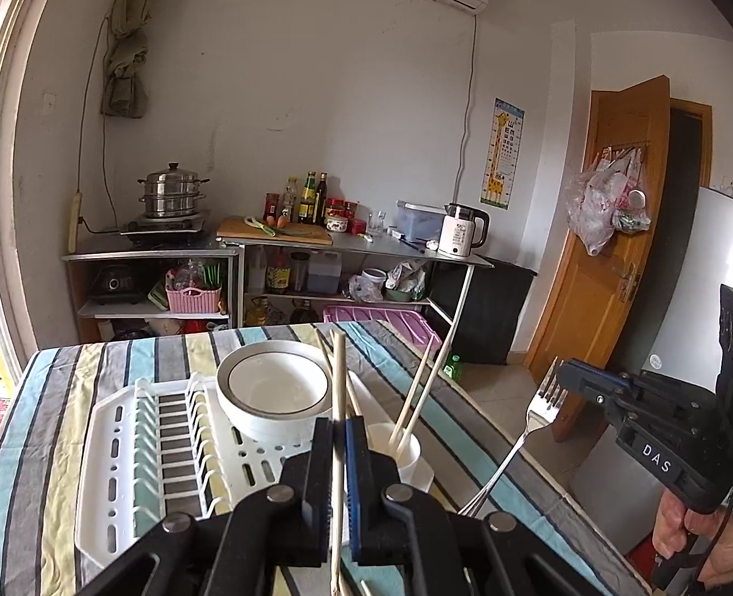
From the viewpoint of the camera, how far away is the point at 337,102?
1469mm

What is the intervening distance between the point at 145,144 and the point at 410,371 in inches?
61.46

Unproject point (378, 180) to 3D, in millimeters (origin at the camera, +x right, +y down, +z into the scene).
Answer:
(71, -612, 1671)

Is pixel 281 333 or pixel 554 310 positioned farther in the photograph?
pixel 554 310

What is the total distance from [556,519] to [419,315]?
150.4cm

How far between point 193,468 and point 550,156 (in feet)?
7.619

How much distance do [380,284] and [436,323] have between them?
0.368 m

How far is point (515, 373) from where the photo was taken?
2.086 meters

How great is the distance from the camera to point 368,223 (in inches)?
64.02

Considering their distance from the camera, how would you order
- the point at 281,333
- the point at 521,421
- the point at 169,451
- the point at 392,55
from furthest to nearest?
the point at 521,421
the point at 392,55
the point at 281,333
the point at 169,451

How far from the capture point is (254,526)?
58mm

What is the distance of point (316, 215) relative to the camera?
159.7cm

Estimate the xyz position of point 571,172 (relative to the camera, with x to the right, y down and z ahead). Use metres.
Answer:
(1.283, -0.816, 1.712)

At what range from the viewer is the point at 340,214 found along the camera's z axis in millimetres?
1618

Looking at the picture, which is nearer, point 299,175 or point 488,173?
point 299,175

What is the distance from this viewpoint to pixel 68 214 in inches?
34.54

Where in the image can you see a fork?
(517, 445)

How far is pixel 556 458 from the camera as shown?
4.447 ft

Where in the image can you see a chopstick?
(338, 456)
